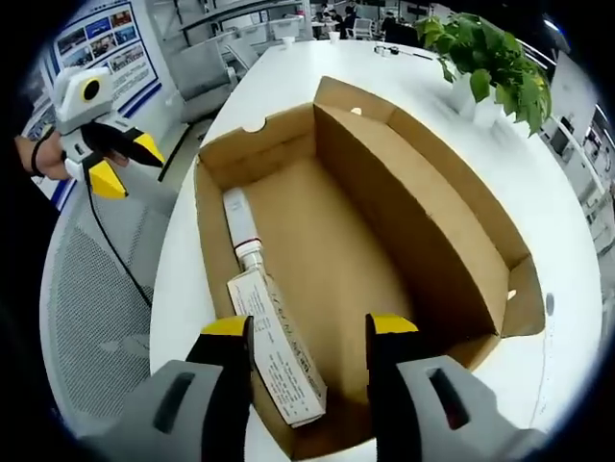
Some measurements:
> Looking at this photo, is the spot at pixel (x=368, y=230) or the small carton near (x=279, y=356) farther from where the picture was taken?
spot at pixel (x=368, y=230)
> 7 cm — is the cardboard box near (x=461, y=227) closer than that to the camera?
no
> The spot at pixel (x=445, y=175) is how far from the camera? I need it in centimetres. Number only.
22.6
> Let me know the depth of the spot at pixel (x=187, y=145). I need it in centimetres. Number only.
173.6
